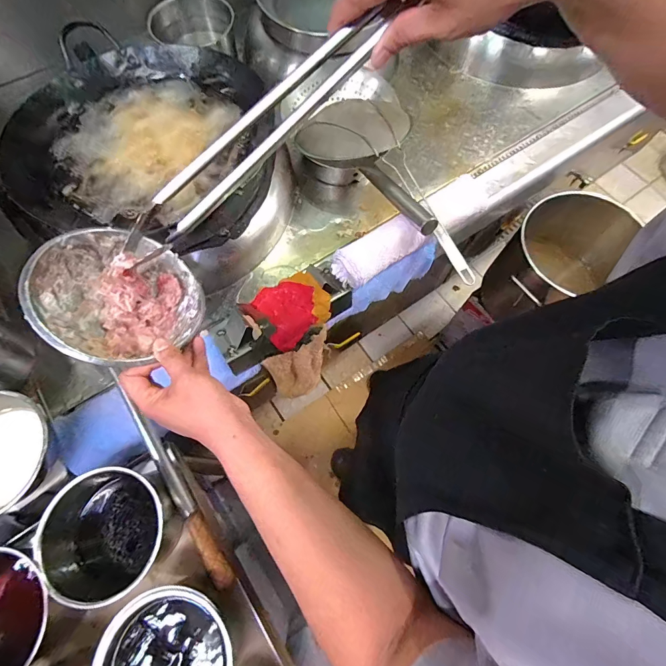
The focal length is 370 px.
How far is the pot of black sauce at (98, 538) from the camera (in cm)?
49.8
